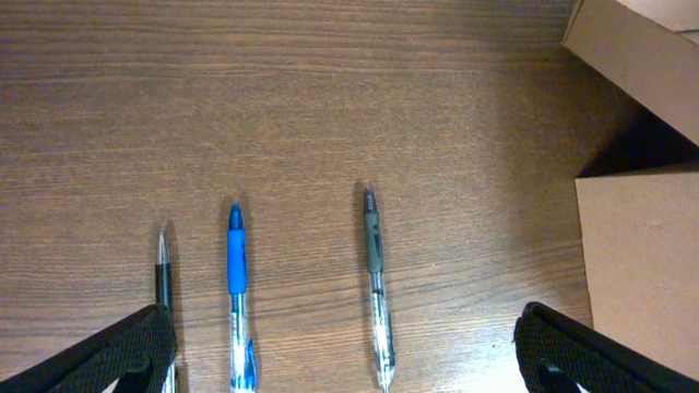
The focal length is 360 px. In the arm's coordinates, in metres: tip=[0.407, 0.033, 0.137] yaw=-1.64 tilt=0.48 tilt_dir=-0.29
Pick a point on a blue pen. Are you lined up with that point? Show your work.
Blue pen: at (244, 371)
Spot straight below the gripper: (324, 248)
Error right in the image ≈ -0.053 m
Error up in the image ≈ -0.079 m
Image right, in the arm's axes = (cos(yaw), sin(yaw)) = (cos(-1.64), sin(-1.64)) = (-0.069, -0.998)
Image up, in the arm's axes = (-sin(yaw), cos(yaw)) = (0.998, -0.069)
Move = error right × image right + error up × image up = -0.053 × (-0.069, -0.998) + (-0.079) × (0.998, -0.069) = (-0.075, 0.058) m
Goal = tip + move = (0.407, 0.033) + (-0.075, 0.058) = (0.332, 0.091) m
Length of the move = √((-0.075)² + 0.058²) = 0.095 m
Lined up (within 0.02 m)? 0.095 ≥ 0.02, so no
